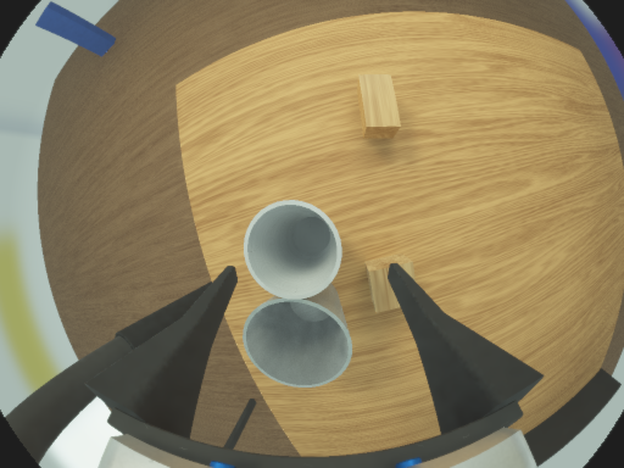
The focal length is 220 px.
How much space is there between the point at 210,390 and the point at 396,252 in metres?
1.706

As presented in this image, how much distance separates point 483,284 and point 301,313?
0.789 feet

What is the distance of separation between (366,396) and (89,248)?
234.8cm

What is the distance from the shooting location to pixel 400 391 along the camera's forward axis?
25.6 centimetres

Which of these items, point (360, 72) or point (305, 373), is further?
point (360, 72)

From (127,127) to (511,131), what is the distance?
6.554 ft

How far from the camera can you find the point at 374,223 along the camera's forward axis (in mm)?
240

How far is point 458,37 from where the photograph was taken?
18.9 cm

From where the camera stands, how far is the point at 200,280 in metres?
1.116

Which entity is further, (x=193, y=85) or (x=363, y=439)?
(x=363, y=439)

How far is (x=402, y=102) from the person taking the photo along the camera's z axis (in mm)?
220

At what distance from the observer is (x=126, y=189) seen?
1154mm

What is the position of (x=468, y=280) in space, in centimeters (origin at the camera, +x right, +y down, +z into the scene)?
(19.8, 5.9, 22.9)

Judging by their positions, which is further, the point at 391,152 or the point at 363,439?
the point at 363,439

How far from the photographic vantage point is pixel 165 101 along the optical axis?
1051 mm

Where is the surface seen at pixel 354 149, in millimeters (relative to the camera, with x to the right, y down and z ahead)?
(47, -95, 235)

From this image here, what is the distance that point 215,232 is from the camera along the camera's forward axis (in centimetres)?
26.8
